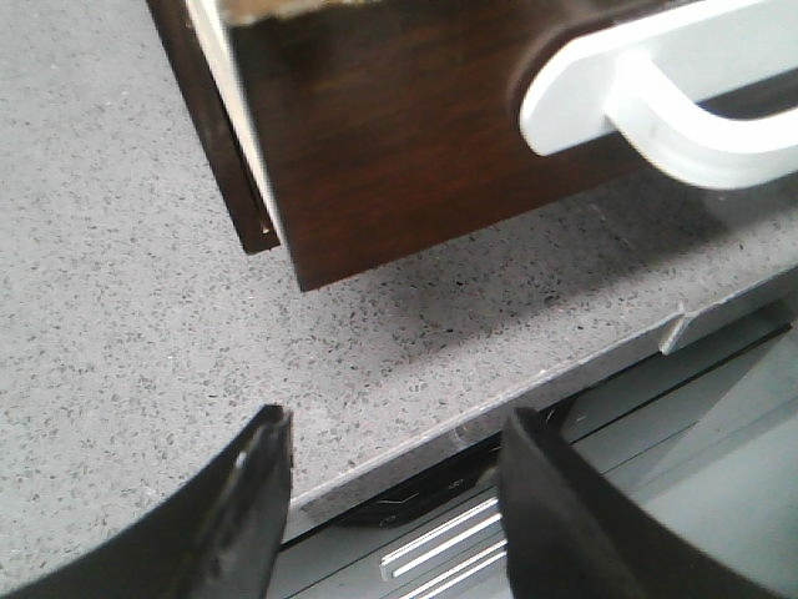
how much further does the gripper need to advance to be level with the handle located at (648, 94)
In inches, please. 1.4 inches
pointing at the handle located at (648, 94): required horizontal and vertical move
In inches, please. Right 2.1 inches; up 2.4 inches
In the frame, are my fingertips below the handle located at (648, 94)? Yes
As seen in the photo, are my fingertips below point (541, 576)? No
